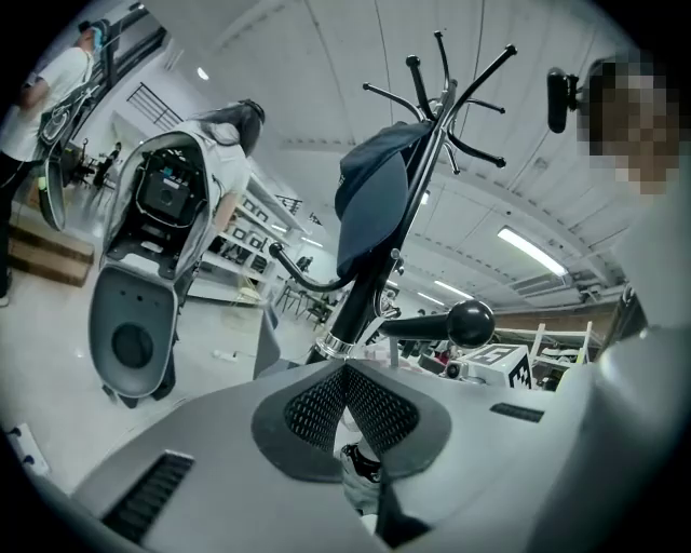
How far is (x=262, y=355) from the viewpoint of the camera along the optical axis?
697mm

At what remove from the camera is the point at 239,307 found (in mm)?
2500

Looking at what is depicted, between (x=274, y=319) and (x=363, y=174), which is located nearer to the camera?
(x=363, y=174)

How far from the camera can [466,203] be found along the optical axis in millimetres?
1851

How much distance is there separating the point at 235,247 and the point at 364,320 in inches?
128.43

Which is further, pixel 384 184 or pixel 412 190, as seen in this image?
pixel 412 190

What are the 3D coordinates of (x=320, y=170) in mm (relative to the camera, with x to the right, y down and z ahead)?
(-445, -2005, 2685)

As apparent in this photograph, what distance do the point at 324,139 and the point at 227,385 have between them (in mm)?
3141

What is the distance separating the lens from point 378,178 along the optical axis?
0.513ft

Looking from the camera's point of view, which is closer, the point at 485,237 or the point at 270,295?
the point at 485,237

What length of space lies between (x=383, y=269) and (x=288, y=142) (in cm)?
334.4

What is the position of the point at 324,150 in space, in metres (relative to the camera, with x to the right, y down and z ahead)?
(-0.291, -1.887, 2.044)

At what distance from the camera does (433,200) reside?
218.1 centimetres

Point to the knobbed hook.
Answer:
[472,322]

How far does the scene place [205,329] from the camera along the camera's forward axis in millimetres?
1436

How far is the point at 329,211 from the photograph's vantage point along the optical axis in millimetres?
4055

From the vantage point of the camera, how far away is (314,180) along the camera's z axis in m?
3.115

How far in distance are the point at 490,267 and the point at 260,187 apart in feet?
14.784

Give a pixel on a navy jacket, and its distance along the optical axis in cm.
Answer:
(373, 200), 15.3 cm
